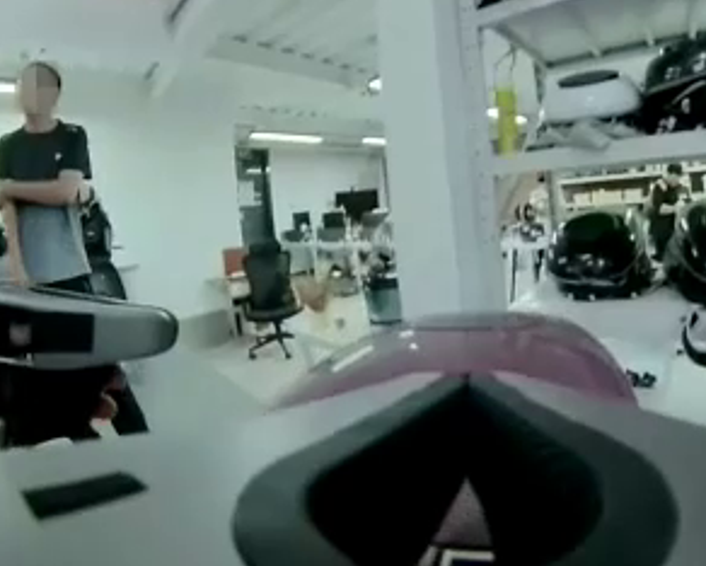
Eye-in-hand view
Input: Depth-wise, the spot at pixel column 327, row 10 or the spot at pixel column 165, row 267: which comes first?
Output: The spot at pixel column 327, row 10.
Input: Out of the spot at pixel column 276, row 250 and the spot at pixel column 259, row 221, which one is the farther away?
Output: The spot at pixel column 259, row 221 sits farther back.
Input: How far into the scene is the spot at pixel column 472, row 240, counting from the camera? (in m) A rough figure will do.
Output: Estimated at 0.9 meters.
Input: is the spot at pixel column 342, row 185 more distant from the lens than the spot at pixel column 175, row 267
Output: Yes
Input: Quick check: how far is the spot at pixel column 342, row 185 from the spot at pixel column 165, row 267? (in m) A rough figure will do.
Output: 3.2 meters or so.
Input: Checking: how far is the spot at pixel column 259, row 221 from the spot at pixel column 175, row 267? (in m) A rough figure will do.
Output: Approximately 2.1 meters.
